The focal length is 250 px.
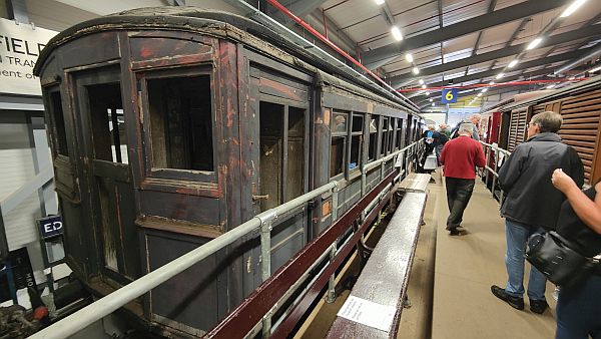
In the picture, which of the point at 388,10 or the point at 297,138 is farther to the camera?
the point at 388,10

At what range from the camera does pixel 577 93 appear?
345 cm

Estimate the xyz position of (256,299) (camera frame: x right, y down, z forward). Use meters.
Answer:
(-0.24, 0.72, 1.39)

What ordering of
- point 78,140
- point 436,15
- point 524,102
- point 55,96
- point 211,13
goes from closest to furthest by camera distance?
point 211,13 → point 78,140 → point 55,96 → point 524,102 → point 436,15

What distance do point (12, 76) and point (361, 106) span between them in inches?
169

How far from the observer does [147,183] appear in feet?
6.04

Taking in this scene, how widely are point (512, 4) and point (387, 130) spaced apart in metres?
5.85

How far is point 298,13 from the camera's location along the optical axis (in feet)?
15.4

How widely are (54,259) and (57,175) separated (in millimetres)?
1505

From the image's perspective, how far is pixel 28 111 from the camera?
3.40m

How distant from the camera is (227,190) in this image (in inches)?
66.6

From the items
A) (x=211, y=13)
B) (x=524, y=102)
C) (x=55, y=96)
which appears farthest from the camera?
(x=524, y=102)

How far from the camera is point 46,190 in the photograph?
3.62 meters

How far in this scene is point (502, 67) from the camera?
46.4 feet

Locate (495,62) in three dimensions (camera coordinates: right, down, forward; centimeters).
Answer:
(1089, -596, 1398)

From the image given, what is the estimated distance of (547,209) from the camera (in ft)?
6.97

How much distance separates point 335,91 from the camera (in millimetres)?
2799

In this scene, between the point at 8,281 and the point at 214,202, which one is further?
the point at 8,281

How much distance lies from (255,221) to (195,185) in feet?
2.14

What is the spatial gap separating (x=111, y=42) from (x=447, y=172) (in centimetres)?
446

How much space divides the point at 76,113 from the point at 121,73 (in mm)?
801

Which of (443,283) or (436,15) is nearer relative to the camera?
(443,283)

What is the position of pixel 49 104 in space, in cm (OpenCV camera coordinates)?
(-260, -67, 259)
